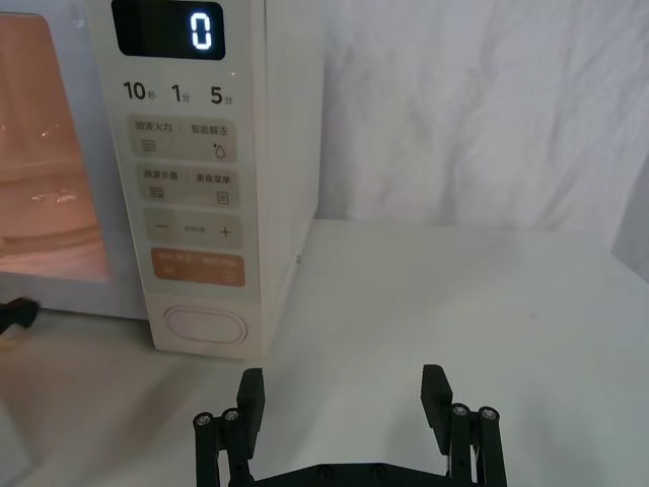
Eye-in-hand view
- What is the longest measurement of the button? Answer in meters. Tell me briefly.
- Approximately 0.056m.
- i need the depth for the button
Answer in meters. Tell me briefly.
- Estimated at 0.268m.
